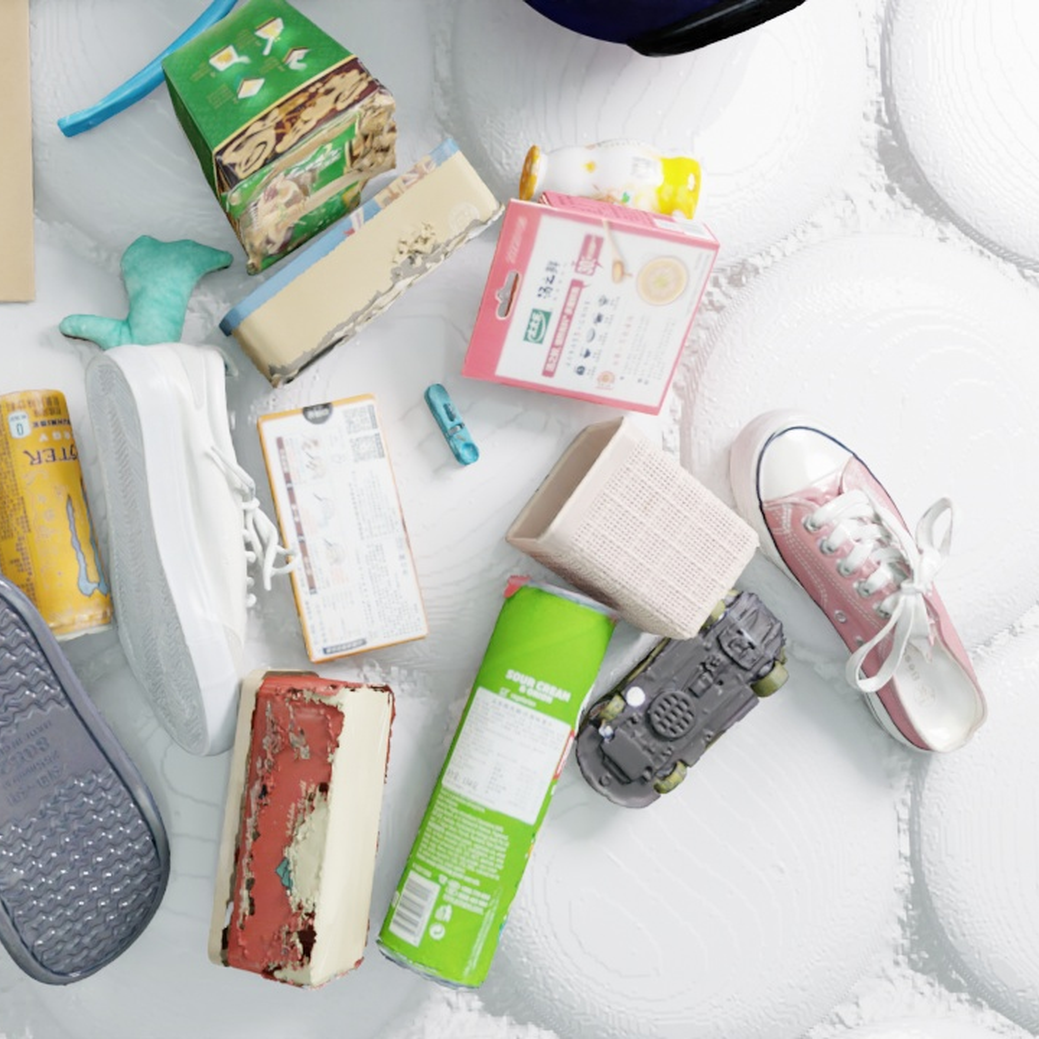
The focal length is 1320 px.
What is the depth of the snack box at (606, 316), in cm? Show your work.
Edge pixels: (487, 275), (693, 322)
Actual size ≈ 12.6 cm
Size in the image = sqrt((693 - 487)^2 + (322 - 275)^2) = 211 px
Distance = focal length * actual size / size in the image = 1320 * 12.6 / 211 = 78.8 cm
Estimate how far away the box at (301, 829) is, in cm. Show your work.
Edge pixels: (319, 675), (281, 983)
Actual size ≈ 17.7 cm
Size in the image = sqrt((319 - 281)^2 + (983 - 675)^2) = 310 px
Distance = focal length * actual size / size in the image = 1320 * 17.7 / 310 = 75.4 cm
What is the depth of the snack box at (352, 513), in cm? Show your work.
Edge pixels: (315, 404), (371, 651)
Actual size ≈ 15.5 cm
Size in the image = sqrt((371 - 315)^2 + (651 - 404)^2) = 253 px
Distance = focal length * actual size / size in the image = 1320 * 15.5 / 253 = 80.9 cm
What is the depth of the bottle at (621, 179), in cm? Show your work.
Edge pixels: (523, 164), (702, 186)
Actual size ≈ 11.0 cm
Size in the image = sqrt((702 - 523)^2 + (186 - 164)^2) = 180 px
Distance = focal length * actual size / size in the image = 1320 * 11.0 / 180 = 80.7 cm
